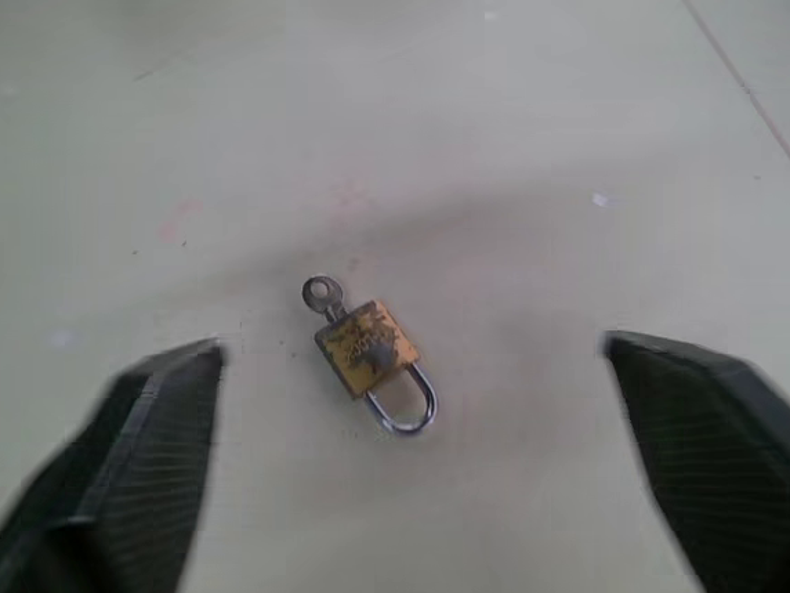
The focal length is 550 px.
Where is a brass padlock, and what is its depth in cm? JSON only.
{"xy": [363, 344], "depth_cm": 14.9}
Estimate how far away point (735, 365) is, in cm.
7.4
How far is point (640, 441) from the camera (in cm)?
9.3
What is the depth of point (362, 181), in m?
0.18
